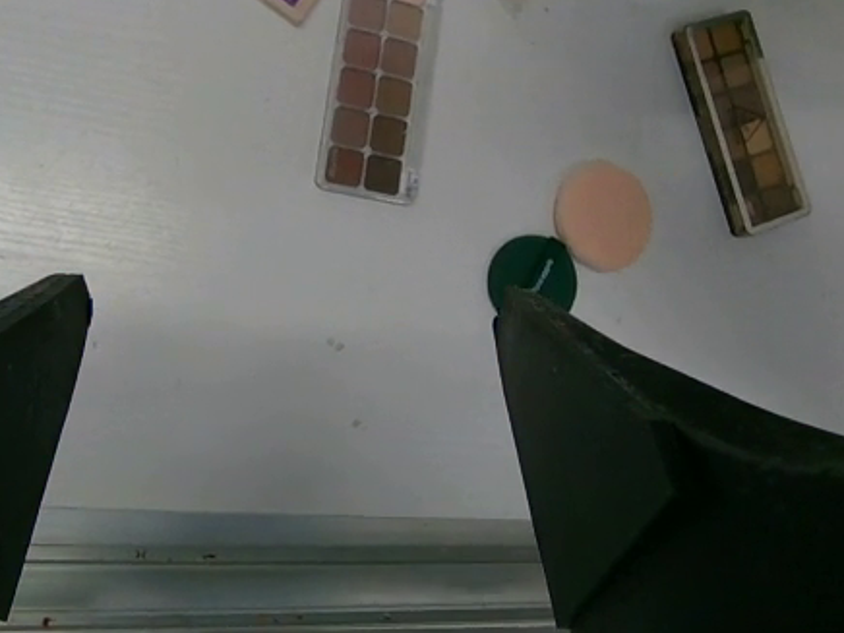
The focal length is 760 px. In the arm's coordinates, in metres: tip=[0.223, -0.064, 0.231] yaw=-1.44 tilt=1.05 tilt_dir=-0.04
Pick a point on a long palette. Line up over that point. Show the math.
Long palette: at (380, 72)
Spot straight below the gripper: (178, 312)
Offset right in the picture ≈ 0.100 m
Offset up in the picture ≈ 0.125 m
Picture right, in the arm's axes = (cos(yaw), sin(yaw)) = (cos(-1.44), sin(-1.44)) = (0.130, -0.991)
Picture up, in the arm's axes = (-sin(yaw), cos(yaw)) = (0.991, 0.130)
Move = offset right × picture right + offset up × picture up = 0.100 × (0.130, -0.991) + 0.125 × (0.991, 0.130) = (0.137, -0.083) m
Goal = tip + move = (0.223, -0.064) + (0.137, -0.083) = (0.360, -0.147) m
Distance to move = √(0.137² + (-0.083)²) = 0.160 m
Already lined up (within 0.02 m)? 0.160 ≥ 0.02, so no
